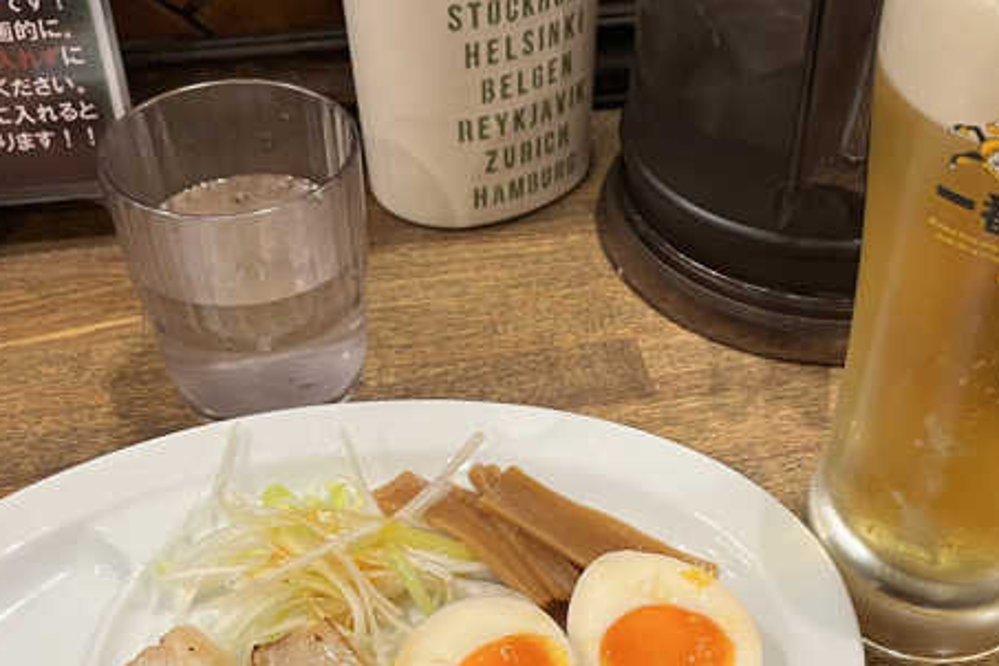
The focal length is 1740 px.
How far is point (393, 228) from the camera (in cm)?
53.3
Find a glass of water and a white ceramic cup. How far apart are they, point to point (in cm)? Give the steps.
Glass of water: at (245, 239), depth ≈ 43.0 cm
White ceramic cup: at (477, 56), depth ≈ 48.6 cm
Offset in the image plane ≈ 7.7 cm
Depth offset = 48.6 - 43.0 = 5.6 cm
Distance = √(offset in the image plane² + depth offset²) = √(7.7² + 5.6²) = 9.5 cm
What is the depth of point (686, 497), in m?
0.428
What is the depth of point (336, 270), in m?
0.451
